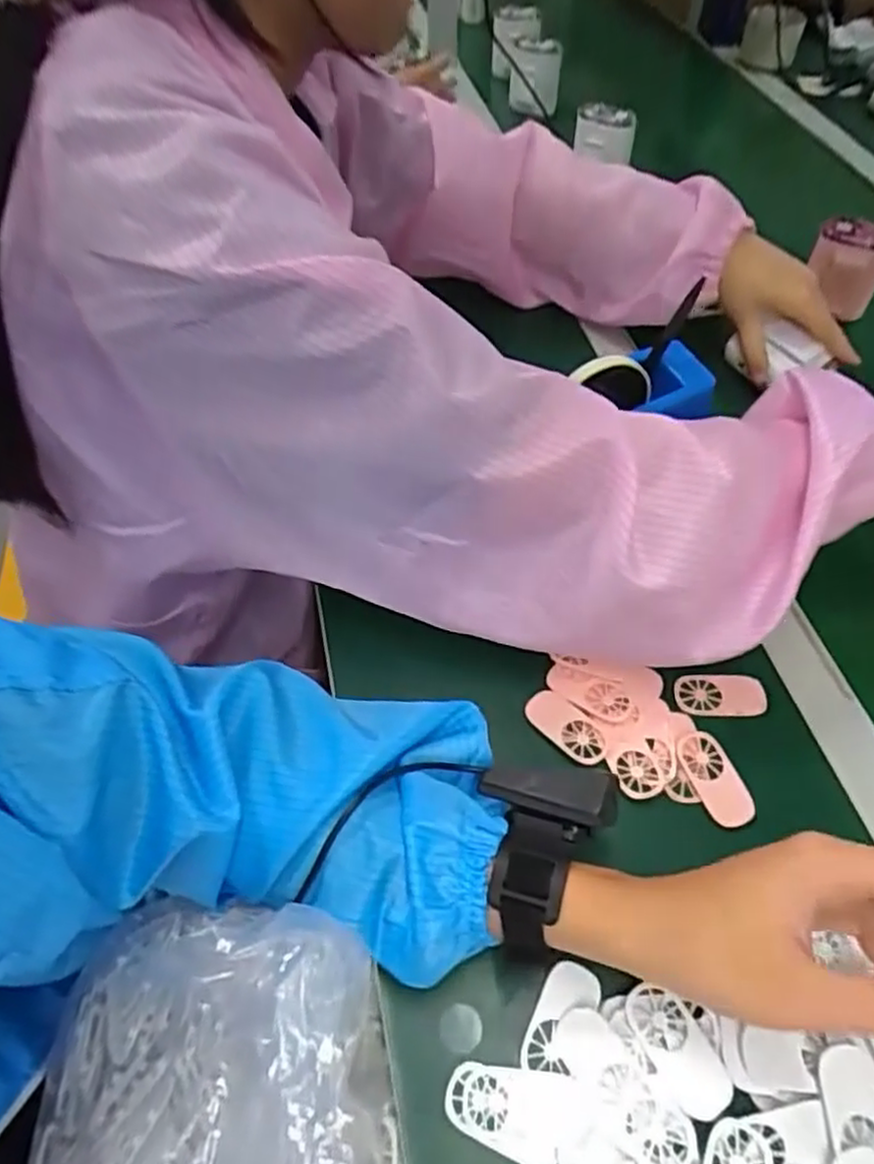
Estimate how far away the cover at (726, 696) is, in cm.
46.8
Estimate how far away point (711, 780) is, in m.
0.431
